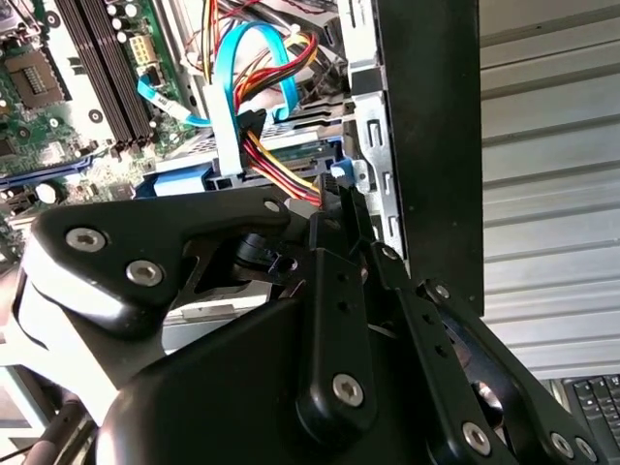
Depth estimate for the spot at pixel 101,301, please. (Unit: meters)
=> Somewhere near 0.07 m.
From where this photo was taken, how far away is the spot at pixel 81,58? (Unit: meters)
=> I'd estimate 0.30 m.
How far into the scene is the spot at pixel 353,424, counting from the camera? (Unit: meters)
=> 0.06 m from the camera.
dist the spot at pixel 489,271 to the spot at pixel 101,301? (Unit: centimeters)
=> The distance is about 39 cm.
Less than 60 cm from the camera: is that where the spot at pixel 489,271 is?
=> Yes
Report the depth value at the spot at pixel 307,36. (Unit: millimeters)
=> Its depth is about 229 mm.
